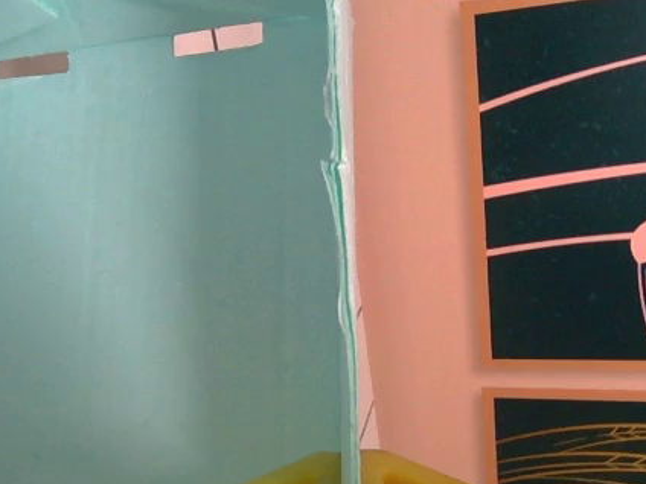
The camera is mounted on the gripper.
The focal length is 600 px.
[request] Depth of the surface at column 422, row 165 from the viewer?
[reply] 52.2 cm
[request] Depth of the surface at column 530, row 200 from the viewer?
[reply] 50.8 cm
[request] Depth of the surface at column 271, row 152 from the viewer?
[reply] 13.3 cm
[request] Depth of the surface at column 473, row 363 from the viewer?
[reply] 57.2 cm
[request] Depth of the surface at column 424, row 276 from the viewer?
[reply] 55.5 cm
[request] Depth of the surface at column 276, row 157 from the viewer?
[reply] 13.3 cm
